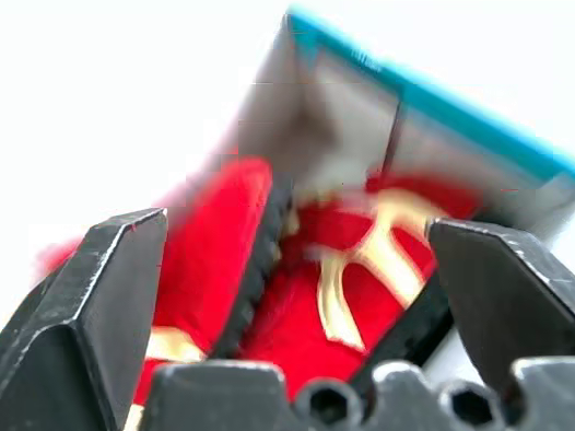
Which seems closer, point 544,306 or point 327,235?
point 544,306

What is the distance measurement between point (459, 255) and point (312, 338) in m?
0.072

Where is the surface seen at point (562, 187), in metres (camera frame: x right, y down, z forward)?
(0.082, -0.008, 0.132)

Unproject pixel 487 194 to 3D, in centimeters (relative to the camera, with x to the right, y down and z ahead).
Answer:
(7.2, -0.8, 16.0)

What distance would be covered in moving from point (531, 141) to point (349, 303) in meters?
0.076

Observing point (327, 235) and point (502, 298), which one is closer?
point (502, 298)

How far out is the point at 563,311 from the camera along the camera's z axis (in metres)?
0.063

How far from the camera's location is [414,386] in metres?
0.058

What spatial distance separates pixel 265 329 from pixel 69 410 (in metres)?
0.097

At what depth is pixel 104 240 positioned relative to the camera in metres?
0.071

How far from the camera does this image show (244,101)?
0.591 ft

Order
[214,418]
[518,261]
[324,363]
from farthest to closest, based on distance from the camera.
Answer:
[324,363], [518,261], [214,418]

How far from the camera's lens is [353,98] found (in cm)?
18.1

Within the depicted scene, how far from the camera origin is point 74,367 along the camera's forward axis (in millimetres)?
59

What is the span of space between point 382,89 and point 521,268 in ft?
0.353

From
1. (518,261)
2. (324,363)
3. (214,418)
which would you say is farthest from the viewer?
(324,363)

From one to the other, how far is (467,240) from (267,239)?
78 mm

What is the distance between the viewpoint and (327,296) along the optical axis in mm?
154

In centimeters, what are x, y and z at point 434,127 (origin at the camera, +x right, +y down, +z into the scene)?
(5.2, -3.1, 15.6)

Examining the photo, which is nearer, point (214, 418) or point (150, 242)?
point (214, 418)

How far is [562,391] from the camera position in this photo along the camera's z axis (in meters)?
0.053

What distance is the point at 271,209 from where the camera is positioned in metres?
0.155

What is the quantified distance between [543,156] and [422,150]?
1.81 inches
